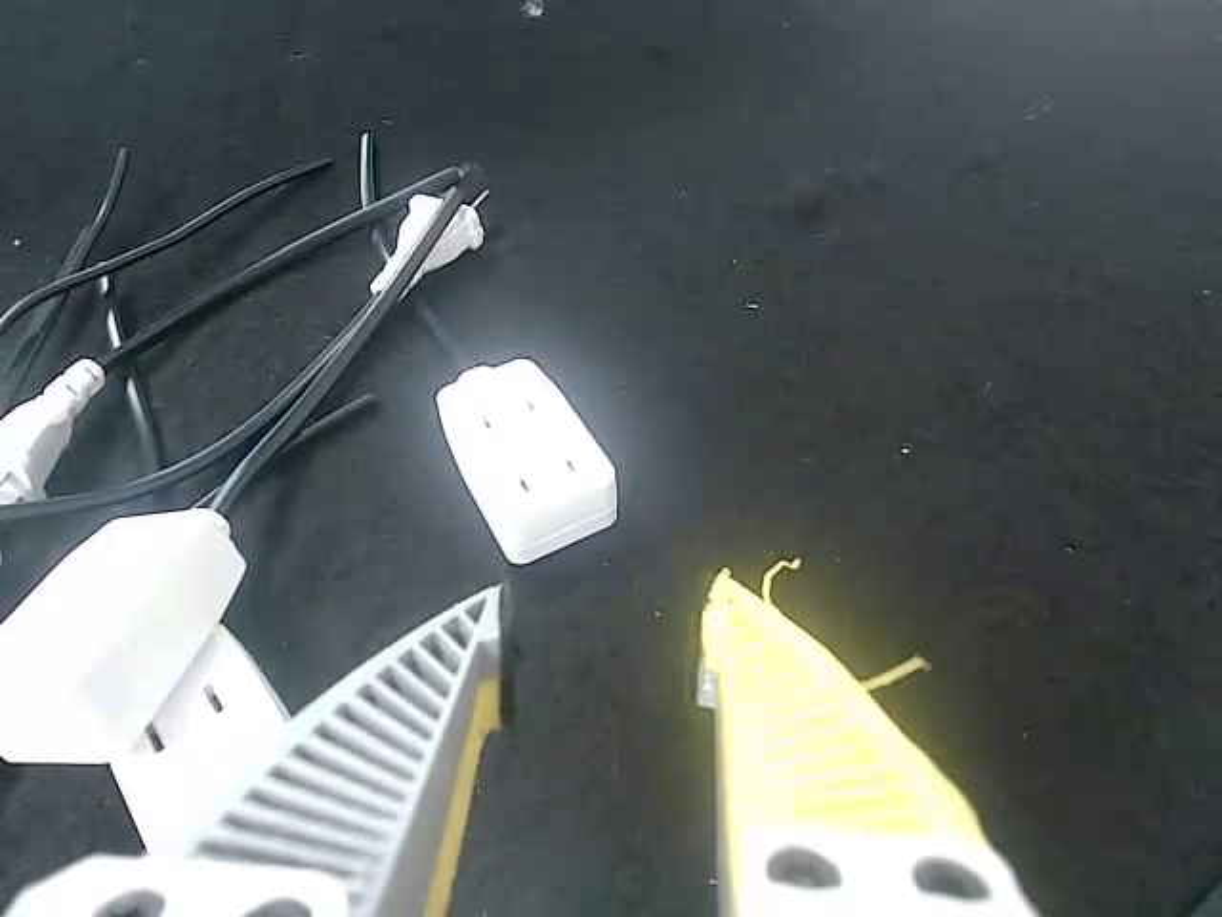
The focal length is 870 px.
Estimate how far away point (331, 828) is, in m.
0.079
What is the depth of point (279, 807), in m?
0.081
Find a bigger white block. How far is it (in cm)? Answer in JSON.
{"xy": [115, 610], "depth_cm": 16.1}
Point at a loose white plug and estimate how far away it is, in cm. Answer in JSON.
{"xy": [459, 234], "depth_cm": 27.0}
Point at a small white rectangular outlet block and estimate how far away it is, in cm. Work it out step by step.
Position in the image: (526, 465)
Opposite edges: (466, 487), (583, 423)
Apparent size = √((583 − 466)² + (487 − 423)²) = 133 px
Actual size ≈ 3.2 cm
Depth = focal length × actual size / apparent size = 870 × 3.2 / 133 = 20.9 cm
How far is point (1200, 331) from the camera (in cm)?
26.5
